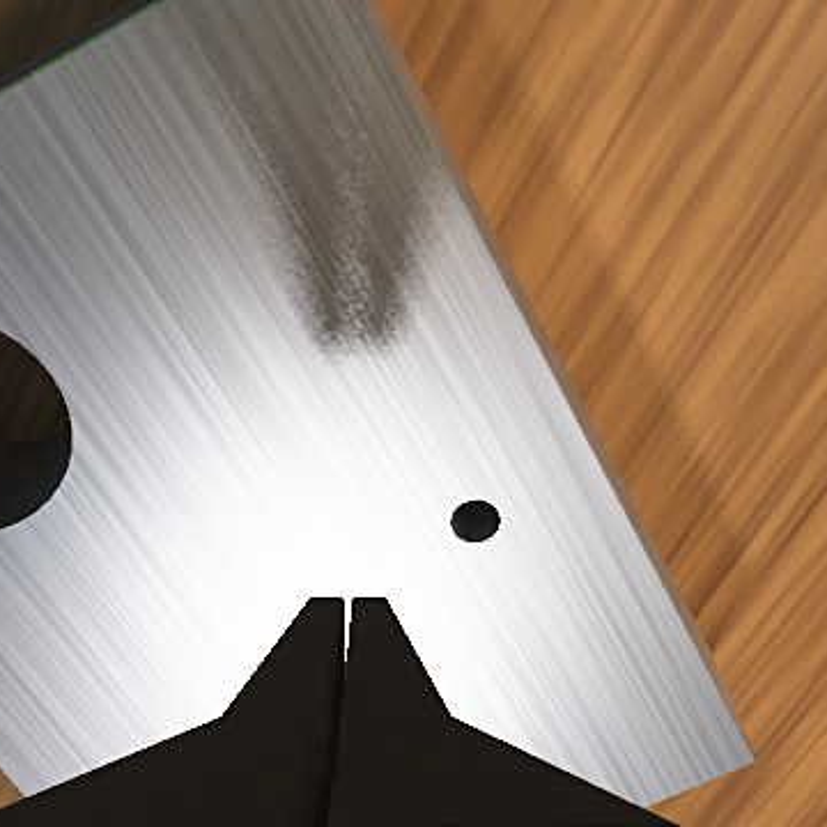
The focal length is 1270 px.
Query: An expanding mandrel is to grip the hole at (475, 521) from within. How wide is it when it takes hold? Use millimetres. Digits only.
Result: 8
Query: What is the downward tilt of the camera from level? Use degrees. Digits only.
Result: 64
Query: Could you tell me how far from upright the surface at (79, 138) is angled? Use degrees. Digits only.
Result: 90
